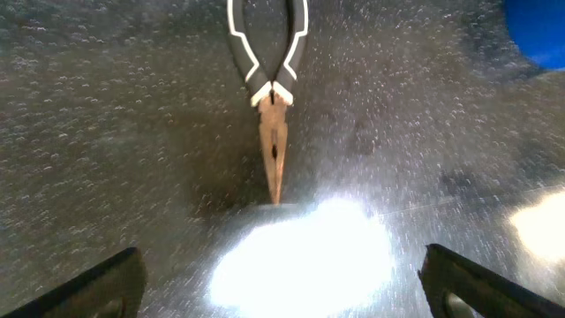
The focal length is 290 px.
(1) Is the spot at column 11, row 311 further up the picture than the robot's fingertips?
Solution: No.
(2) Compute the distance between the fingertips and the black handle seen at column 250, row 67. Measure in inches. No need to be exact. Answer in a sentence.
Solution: Measured from the fingertips, the black handle seen at column 250, row 67 is 5 in away.
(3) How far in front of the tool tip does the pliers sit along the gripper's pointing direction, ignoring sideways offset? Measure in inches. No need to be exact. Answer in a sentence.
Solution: To be level with the pliers, the gripper must still advance 5 in.
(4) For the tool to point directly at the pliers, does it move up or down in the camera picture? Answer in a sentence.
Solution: To point right at the pliers, the image-frame shift for the gripper is up.
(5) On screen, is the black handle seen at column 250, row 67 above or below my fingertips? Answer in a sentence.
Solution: In the photo, the black handle seen at column 250, row 67 is above the fingertips.
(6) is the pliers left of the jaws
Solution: yes
